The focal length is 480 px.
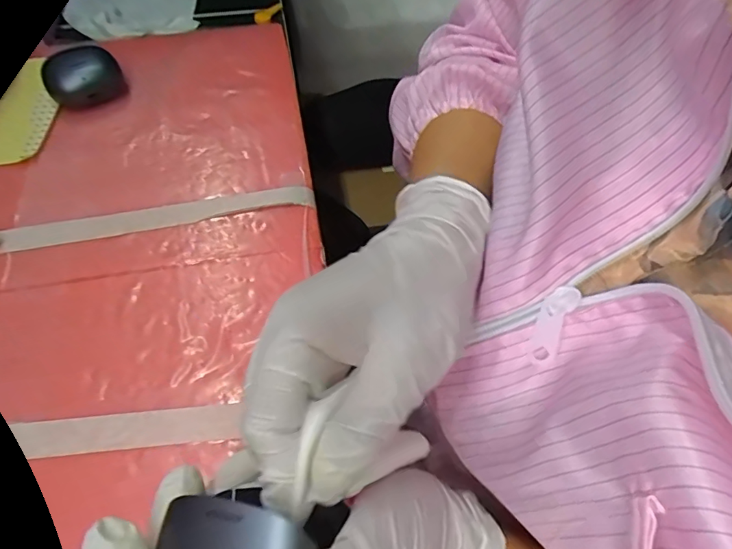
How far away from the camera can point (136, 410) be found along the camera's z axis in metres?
0.267

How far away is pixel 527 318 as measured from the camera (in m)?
0.190

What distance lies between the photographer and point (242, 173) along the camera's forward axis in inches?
14.13

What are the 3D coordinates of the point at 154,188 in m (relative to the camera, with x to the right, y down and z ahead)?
(-0.152, -0.062, 0.346)

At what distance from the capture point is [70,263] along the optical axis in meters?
0.312

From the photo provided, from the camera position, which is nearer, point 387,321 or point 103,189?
point 387,321

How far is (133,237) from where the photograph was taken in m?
0.324

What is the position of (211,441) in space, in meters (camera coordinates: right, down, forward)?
(-0.083, 0.090, 0.259)

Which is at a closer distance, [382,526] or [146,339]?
[382,526]

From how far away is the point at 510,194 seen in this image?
0.211m

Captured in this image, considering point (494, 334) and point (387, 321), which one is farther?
point (494, 334)

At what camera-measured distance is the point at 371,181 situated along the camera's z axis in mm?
633

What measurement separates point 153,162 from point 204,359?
0.542 ft

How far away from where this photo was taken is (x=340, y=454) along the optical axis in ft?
0.517

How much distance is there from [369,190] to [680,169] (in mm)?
462

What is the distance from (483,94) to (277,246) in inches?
6.29

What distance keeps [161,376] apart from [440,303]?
0.184m

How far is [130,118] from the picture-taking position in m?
0.379

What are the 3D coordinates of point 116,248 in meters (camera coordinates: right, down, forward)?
(-0.165, -0.017, 0.320)

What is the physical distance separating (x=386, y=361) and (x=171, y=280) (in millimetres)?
199

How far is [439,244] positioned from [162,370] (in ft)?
0.605

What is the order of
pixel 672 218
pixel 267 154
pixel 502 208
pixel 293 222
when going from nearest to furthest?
1. pixel 672 218
2. pixel 502 208
3. pixel 293 222
4. pixel 267 154

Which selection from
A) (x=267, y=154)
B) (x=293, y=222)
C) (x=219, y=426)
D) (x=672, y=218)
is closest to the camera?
(x=672, y=218)
